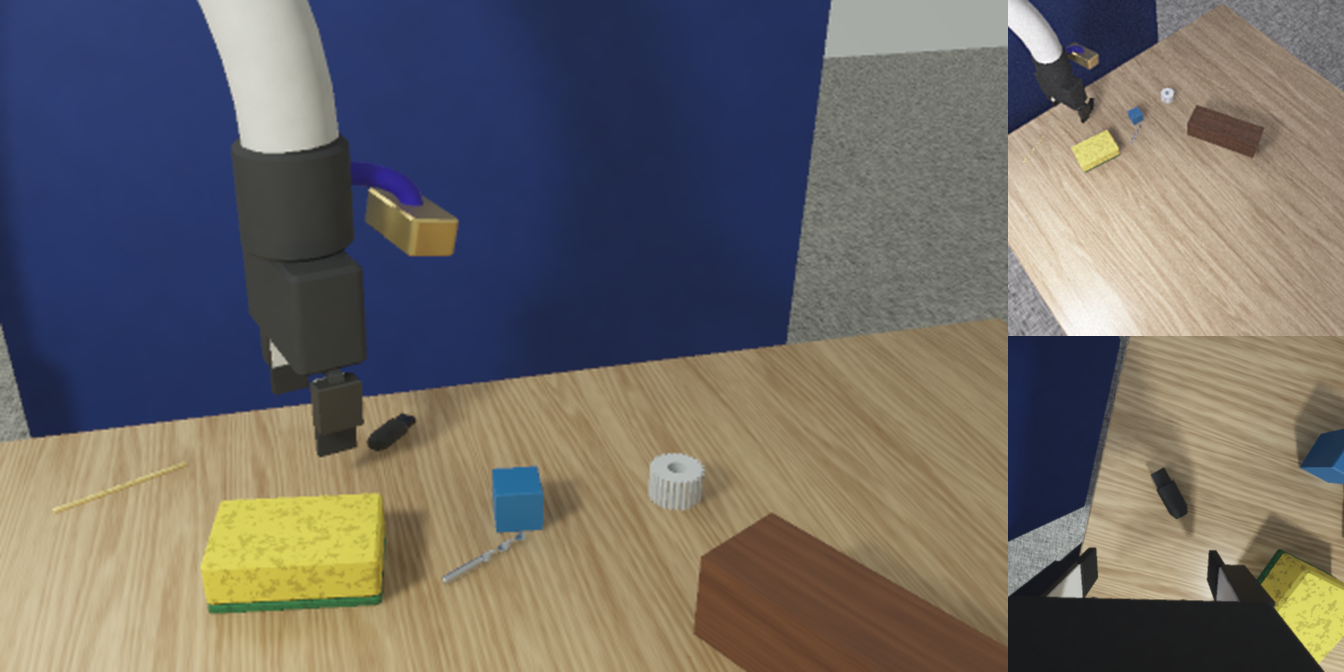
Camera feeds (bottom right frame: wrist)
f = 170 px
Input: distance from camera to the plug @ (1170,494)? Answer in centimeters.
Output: 12.6 cm
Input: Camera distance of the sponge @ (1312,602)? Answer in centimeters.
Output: 12.6 cm
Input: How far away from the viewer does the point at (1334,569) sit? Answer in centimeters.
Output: 15.8 cm
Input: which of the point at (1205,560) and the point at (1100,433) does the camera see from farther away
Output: the point at (1100,433)
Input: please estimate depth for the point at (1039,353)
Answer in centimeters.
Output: 40.6 cm
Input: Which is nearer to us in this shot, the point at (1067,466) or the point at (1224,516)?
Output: the point at (1224,516)
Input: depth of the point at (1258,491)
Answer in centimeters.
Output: 14.0 cm
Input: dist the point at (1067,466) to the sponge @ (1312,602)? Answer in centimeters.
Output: 80.1 cm
